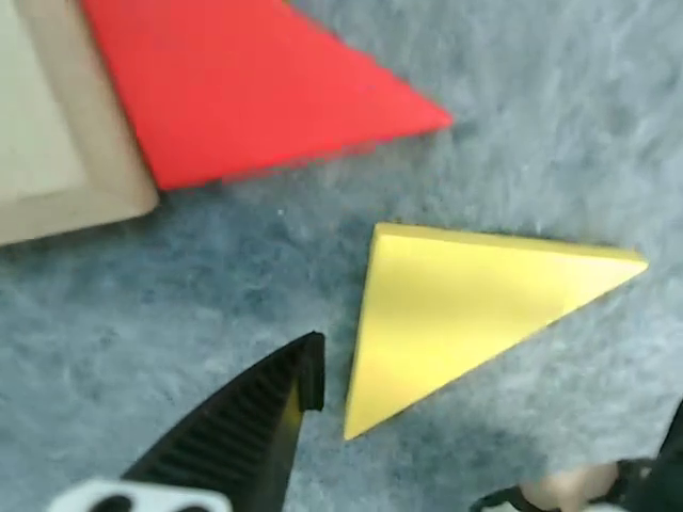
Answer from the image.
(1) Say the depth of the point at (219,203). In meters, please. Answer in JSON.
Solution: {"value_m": 0.120}
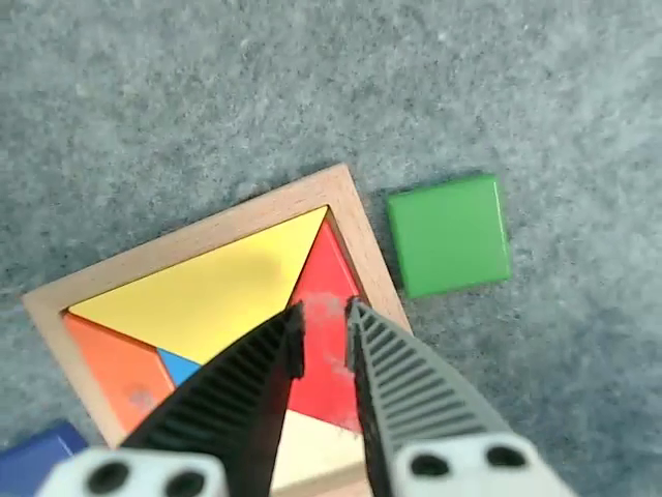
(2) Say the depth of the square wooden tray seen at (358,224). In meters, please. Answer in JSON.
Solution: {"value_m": 0.153}
